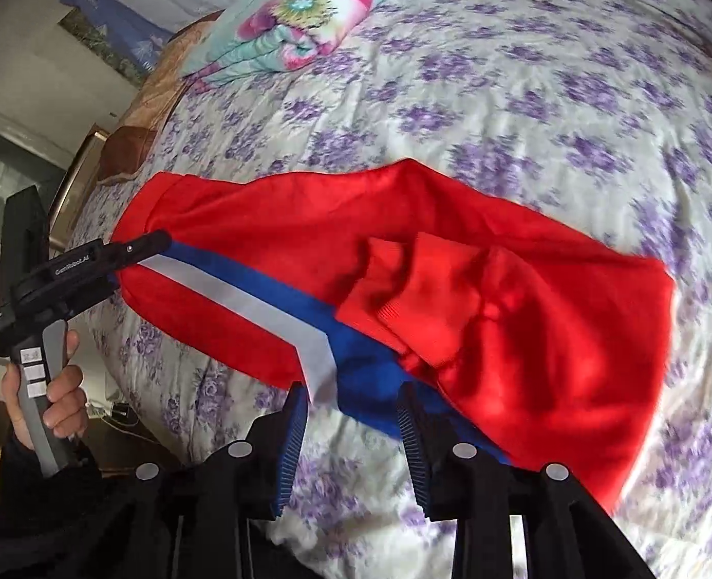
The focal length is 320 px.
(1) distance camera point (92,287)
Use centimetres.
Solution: Around 21.1 centimetres
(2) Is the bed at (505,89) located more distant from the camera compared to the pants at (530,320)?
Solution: Yes
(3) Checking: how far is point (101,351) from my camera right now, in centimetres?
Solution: Around 40.5 centimetres
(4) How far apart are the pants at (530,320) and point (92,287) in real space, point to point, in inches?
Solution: Around 13.3 inches
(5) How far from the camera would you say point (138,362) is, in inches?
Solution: Around 13.2 inches
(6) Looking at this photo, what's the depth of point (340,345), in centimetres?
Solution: Around 22.4 centimetres
